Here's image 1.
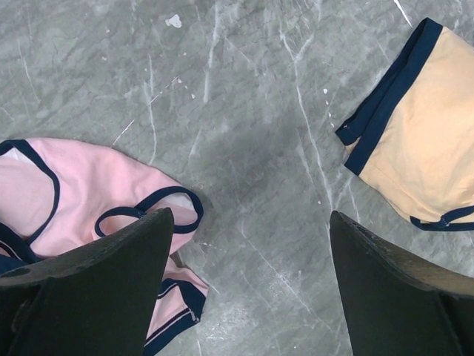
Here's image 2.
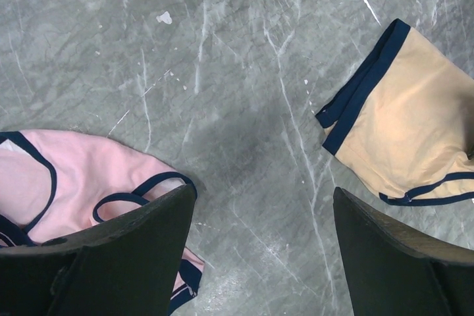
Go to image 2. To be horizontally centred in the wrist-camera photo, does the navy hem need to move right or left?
left

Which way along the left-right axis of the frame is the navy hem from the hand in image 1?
right

